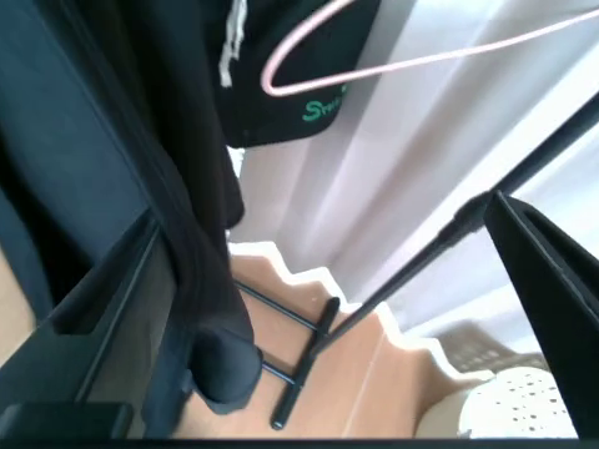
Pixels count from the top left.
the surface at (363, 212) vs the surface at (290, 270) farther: The surface at (290, 270)
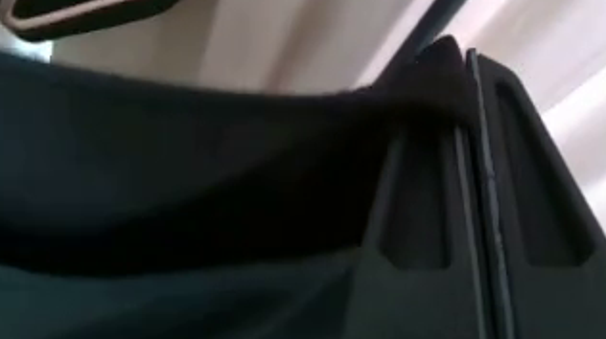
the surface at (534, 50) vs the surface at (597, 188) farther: The surface at (597, 188)
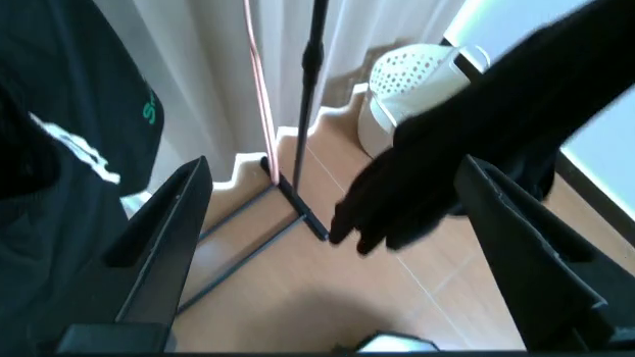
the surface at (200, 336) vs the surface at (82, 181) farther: The surface at (200, 336)
